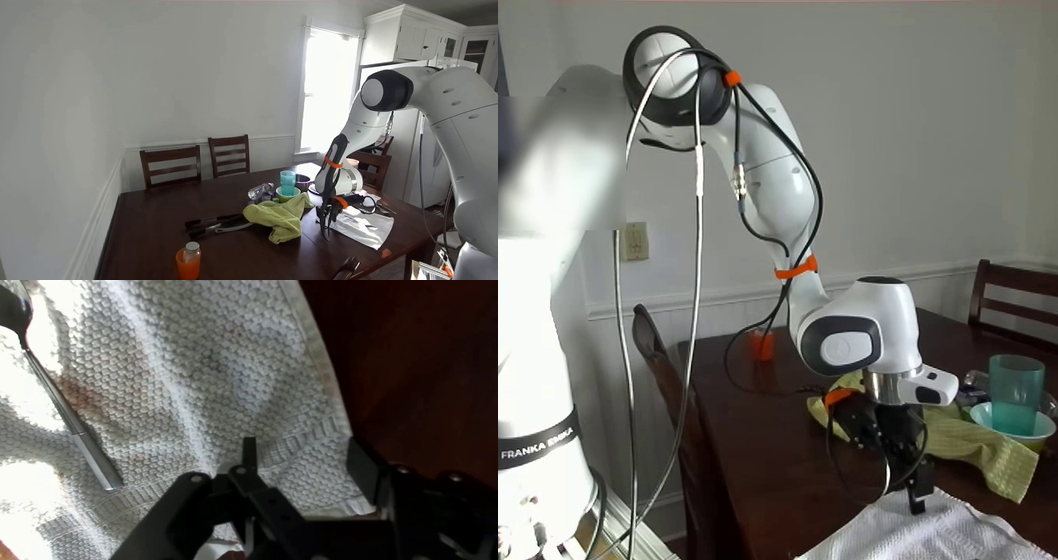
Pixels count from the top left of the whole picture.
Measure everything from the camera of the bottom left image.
Operator: How far away from the viewer does the spot at pixel column 119, row 302 sit?
Robot: I'd estimate 142 millimeters.
Operator: the depth at the white towel seen at column 194, row 397?
Robot: The white towel seen at column 194, row 397 sits about 157 millimeters away.
Operator: Find the real distance, not the image one, between the white towel seen at column 194, row 397 and the spot at pixel column 40, row 485.
Robot: approx 138 millimeters
Operator: Determine the additional camera distance of the spot at pixel column 84, row 501 over the spot at pixel column 424, row 323.
Robot: 67 millimeters behind.
Operator: Distance from the spot at pixel column 2, row 424 to the spot at pixel column 84, row 501?
Robot: Around 71 millimeters, point to point.
Operator: How far away does the spot at pixel column 2, row 424 sit from the point where this was shot?
Robot: 183 millimeters or so.
Operator: For the log: distance between the spot at pixel column 349, row 438 and the spot at pixel column 119, row 302?
Robot: Around 140 millimeters, point to point.
Operator: depth from camera for the spot at pixel column 40, row 485
Robot: Its depth is about 201 millimeters.
